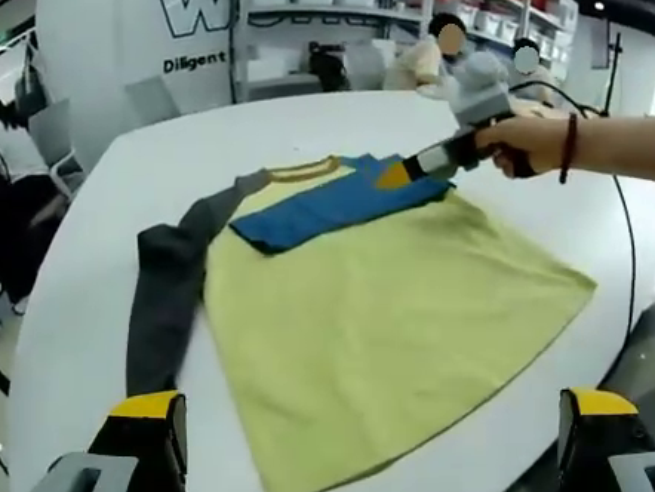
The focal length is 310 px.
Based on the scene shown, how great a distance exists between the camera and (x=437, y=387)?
195 millimetres

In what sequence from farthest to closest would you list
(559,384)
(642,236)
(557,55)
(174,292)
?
(557,55) > (642,236) > (174,292) > (559,384)

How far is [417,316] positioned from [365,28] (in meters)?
3.108

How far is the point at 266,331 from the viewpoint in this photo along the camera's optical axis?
0.243 m

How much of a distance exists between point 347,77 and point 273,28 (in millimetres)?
954

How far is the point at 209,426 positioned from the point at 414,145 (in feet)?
1.934

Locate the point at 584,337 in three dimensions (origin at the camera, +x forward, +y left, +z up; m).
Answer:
(0.210, -0.235, -0.085)

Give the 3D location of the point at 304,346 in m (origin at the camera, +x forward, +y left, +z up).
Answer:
(0.231, 0.019, -0.075)

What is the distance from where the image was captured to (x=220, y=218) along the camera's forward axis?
0.379 m

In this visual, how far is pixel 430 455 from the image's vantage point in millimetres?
156

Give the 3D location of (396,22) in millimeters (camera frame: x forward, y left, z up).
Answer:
(2473, -581, 2202)

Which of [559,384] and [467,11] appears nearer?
[559,384]

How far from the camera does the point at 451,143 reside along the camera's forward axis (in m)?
0.327

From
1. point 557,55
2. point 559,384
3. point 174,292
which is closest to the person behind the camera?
point 559,384

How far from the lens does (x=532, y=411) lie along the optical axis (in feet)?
0.549

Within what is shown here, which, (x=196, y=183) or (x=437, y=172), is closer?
(x=437, y=172)

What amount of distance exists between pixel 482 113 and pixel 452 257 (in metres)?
0.161

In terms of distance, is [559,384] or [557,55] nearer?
[559,384]

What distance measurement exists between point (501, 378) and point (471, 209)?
252 mm

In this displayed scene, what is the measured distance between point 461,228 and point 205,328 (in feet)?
0.978

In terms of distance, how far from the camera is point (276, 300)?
0.889 feet

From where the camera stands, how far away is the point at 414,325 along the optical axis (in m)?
0.241

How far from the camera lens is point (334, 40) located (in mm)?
2458
